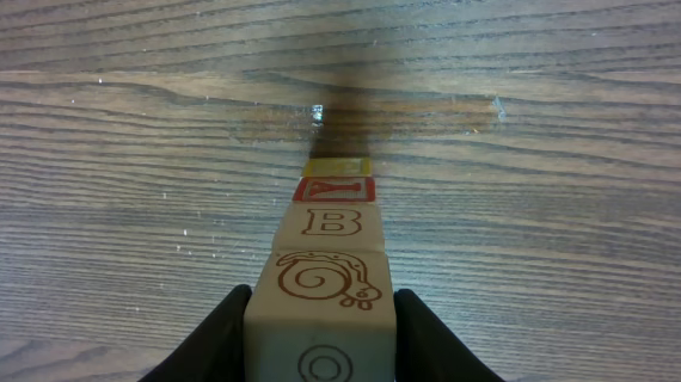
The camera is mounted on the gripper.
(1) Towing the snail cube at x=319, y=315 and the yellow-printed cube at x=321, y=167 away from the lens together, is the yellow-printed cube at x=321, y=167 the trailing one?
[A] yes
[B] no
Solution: [B]
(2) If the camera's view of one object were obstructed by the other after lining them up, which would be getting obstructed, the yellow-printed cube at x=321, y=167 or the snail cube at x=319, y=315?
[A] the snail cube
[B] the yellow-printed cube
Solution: [B]
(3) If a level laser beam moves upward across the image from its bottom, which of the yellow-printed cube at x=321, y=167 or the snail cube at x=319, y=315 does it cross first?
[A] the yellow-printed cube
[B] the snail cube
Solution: [B]
